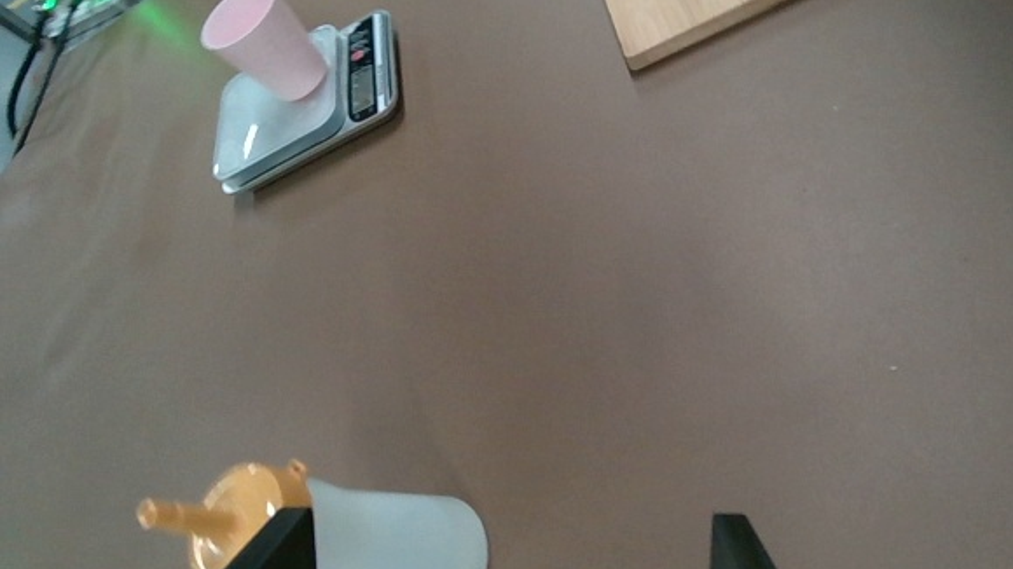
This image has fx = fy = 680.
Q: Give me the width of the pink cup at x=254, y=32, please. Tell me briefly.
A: Just about 2.5 inches.
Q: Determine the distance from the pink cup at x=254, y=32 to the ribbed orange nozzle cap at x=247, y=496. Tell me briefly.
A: Estimated: 16.3 inches.
